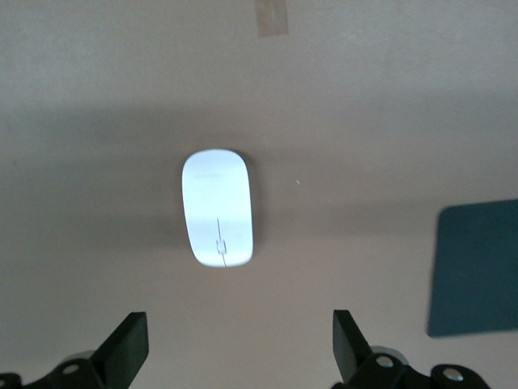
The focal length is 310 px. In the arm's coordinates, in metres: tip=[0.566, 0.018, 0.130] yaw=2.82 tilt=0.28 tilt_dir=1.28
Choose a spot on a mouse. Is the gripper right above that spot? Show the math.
Mouse: pixel (219, 207)
Spot straight below the gripper: (248, 219)
Offset right in the picture ~ -0.025 m
Offset up in the picture ~ 0.012 m
Picture right, in the arm's axes = (cos(yaw), sin(yaw)) = (cos(2.82), sin(2.82)) = (-0.949, 0.316)
Picture up, in the arm's axes = (-sin(yaw), cos(yaw)) = (-0.316, -0.949)
Move = offset right * picture right + offset up * picture up = -0.025 * (-0.949, 0.316) + 0.012 * (-0.316, -0.949) = (0.020, -0.019) m
Goal = tip + move = (0.566, 0.018) + (0.020, -0.019) = (0.586, -0.001) m
Distance to move = sqrt(0.020**2 + (-0.019)**2) = 0.028 m
Lined up (within 0.02 m)? 0.028 >= 0.02, so no
